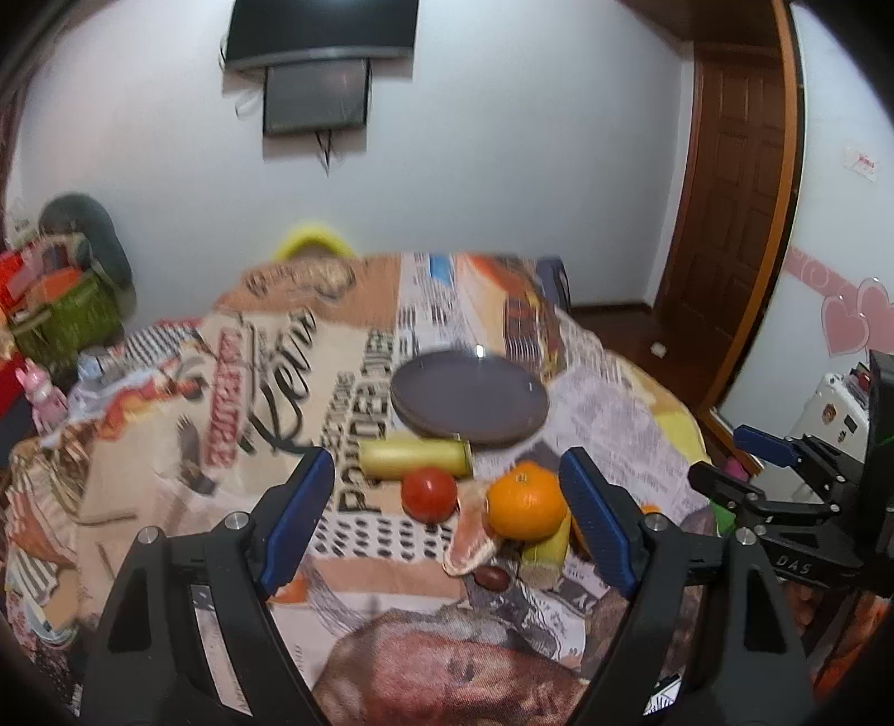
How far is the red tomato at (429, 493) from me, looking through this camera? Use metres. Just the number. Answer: 0.268
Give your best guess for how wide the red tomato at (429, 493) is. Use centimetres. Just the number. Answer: 4.8
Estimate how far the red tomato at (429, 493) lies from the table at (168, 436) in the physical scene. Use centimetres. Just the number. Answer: 29.0
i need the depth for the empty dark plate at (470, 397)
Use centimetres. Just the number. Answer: 43.0
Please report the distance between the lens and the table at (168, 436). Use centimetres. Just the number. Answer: 27.5
